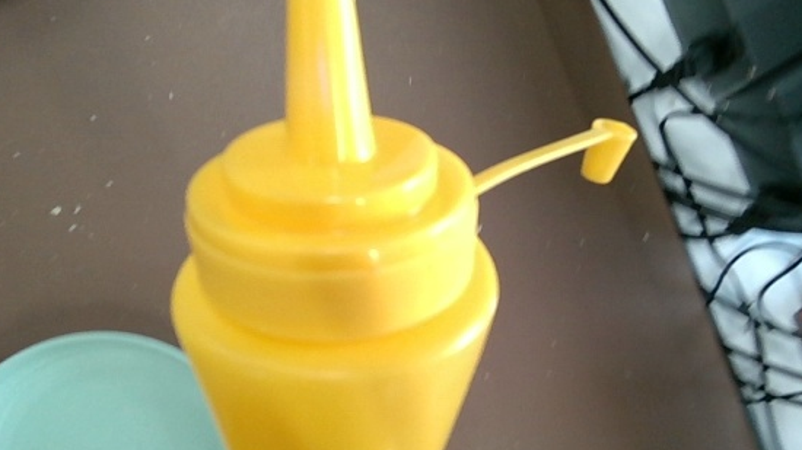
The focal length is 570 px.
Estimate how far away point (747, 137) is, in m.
0.437
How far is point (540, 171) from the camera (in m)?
0.430
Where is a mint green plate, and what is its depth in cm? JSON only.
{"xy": [86, 439], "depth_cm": 38.4}
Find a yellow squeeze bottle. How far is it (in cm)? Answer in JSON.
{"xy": [336, 290], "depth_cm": 6.4}
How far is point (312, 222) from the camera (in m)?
0.063
